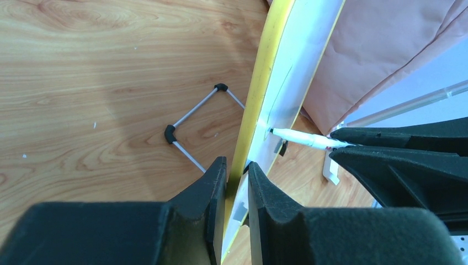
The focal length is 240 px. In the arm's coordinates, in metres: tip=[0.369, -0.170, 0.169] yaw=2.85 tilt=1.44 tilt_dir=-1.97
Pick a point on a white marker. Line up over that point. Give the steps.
White marker: at (319, 142)
Spot straight below the gripper: (237, 164)
Offset right in the picture ≈ 0.048 m
Offset up in the picture ≈ 0.021 m
Picture right, in the arm's axes = (cos(yaw), sin(yaw)) = (cos(2.85), sin(2.85)) = (-0.958, 0.287)
Picture up, in the arm's axes = (-sin(yaw), cos(yaw)) = (-0.287, -0.958)
Move = offset right × picture right + offset up × picture up = 0.048 × (-0.958, 0.287) + 0.021 × (-0.287, -0.958) = (-0.052, -0.006) m
New position = tip + move = (0.369, -0.170) + (-0.052, -0.006) = (0.317, -0.176) m
Distance to move = √((-0.052)² + (-0.006)²) = 0.052 m
Lined up already (within 0.02 m)? 0.052 ≥ 0.02, so no
